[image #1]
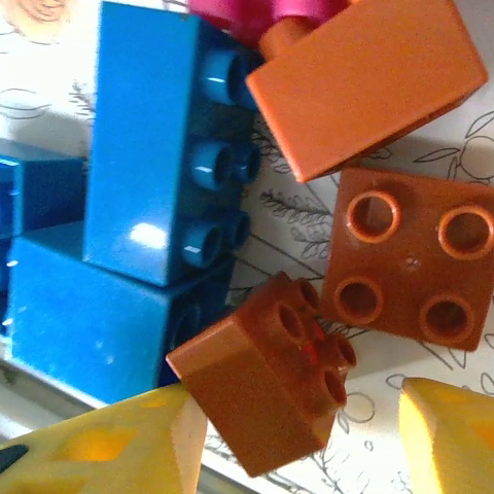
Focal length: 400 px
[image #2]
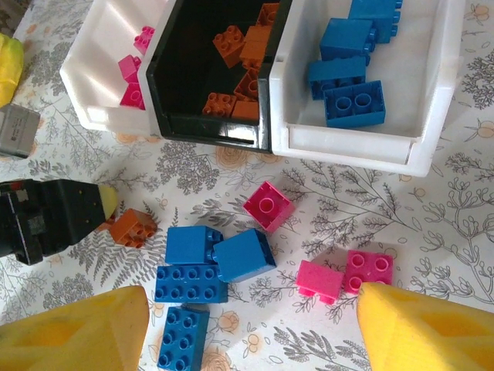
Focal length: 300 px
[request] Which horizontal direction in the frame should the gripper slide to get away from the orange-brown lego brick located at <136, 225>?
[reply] Right
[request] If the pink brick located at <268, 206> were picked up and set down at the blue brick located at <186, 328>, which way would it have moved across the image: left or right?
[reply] Left
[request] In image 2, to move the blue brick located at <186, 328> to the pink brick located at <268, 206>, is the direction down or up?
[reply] Up
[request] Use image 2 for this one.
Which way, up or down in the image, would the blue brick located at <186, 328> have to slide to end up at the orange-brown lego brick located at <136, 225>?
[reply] Up
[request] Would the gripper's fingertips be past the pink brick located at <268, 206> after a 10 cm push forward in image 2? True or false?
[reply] False
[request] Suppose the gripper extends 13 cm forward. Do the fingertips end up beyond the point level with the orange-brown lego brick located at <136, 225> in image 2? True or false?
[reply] False
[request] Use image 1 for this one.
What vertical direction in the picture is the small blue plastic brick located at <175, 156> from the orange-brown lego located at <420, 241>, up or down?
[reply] Up
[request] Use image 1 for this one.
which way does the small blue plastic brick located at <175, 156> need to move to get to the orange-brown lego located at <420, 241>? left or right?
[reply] Right
